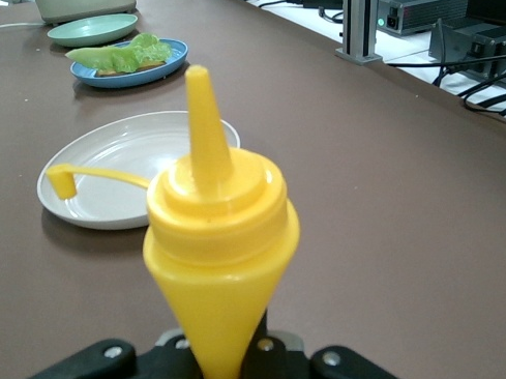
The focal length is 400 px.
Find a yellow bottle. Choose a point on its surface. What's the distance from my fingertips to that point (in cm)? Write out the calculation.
Where the fingertips would meet: at (241, 316), depth ≈ 16.4 cm
Yellow bottle: at (221, 236), depth ≈ 9.6 cm
Forward = object depth - fingertip depth = 9.6 - 16.4 = -6.8 cm
Right of the fingertips ≈ 0.0 cm
Down from the fingertips ≈ -4.4 cm
Total distance = √(forward² + right² + down²) = √((-6.8)² + 0.0² + (-4.4)²) = 8.1 cm
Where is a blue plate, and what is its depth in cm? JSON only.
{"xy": [82, 73], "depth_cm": 64.8}
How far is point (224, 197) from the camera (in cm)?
9.6
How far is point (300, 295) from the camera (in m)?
0.279
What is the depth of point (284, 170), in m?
0.408
